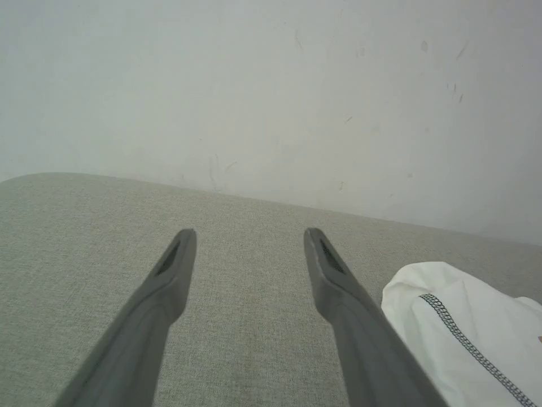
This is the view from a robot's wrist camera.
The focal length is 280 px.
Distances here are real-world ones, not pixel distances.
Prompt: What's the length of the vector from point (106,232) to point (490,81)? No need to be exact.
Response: That's roughly 63 centimetres.

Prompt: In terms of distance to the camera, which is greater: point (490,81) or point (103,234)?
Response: Point (490,81) lies farther out.

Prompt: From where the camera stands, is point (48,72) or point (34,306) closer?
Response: Point (34,306) is nearer.

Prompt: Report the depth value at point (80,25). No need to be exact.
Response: Somewhere near 42 centimetres.

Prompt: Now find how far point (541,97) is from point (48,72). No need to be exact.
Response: The distance is about 88 centimetres.

